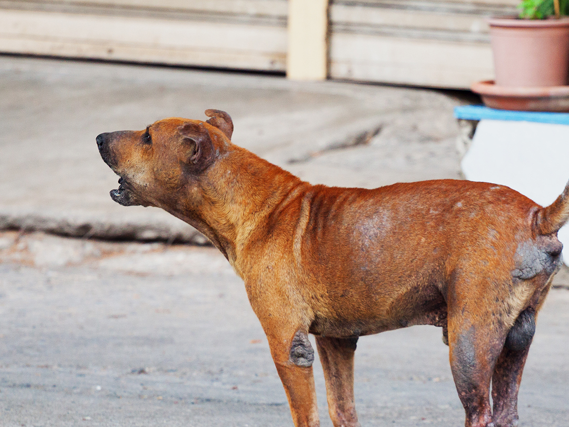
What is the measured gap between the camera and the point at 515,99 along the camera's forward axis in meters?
13.6

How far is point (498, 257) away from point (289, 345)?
2.79ft

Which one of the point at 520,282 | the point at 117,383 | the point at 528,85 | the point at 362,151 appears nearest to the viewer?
the point at 520,282

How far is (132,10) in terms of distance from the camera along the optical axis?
21051 millimetres

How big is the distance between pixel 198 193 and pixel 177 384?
111 inches

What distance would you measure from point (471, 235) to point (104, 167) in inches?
378

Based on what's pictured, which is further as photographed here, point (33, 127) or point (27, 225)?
point (33, 127)

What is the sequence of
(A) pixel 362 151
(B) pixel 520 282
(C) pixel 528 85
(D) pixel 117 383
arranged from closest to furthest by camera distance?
1. (B) pixel 520 282
2. (D) pixel 117 383
3. (C) pixel 528 85
4. (A) pixel 362 151

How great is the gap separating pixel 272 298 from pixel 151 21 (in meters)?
13.8

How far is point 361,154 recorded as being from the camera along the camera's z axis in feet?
54.3

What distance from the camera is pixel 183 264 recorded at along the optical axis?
14304mm

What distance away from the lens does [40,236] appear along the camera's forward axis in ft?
48.5

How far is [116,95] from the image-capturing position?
19.2 m

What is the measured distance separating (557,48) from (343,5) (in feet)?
22.2

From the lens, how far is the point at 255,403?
9.65 meters

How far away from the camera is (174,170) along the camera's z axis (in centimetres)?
738

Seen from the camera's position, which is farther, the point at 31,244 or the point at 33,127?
the point at 33,127

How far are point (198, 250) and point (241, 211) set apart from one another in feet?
23.2

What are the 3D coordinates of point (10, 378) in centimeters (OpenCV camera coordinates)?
(-119, 72, 1007)

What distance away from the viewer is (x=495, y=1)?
1926 cm

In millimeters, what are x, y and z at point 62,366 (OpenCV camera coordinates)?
(-1016, 701, 10555)

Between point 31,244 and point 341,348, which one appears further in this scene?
point 31,244

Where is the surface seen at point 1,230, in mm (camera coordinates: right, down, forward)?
(-1832, 112, 14940)
